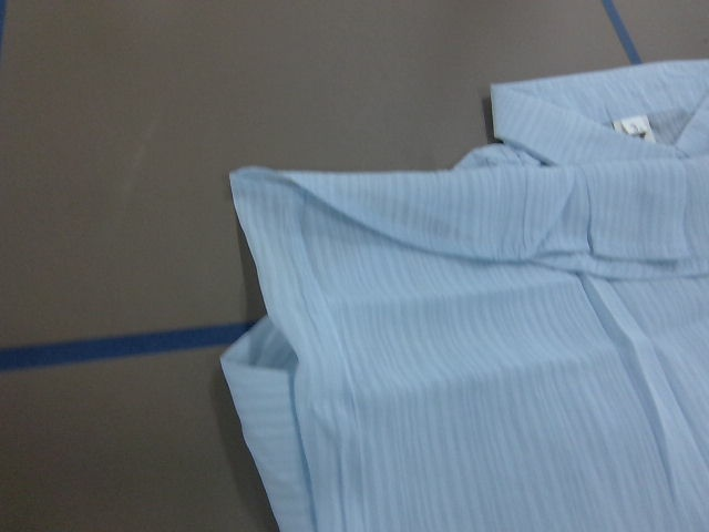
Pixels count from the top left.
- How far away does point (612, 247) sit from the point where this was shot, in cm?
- approx. 28.0 centimetres
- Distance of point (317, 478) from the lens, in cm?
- approx. 20.7 centimetres
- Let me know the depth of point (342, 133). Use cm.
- approx. 28.5 centimetres
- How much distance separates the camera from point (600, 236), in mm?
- approx. 281 millimetres
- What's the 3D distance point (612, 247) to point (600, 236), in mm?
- approx. 8 millimetres
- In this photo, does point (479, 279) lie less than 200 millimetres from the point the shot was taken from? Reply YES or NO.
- NO
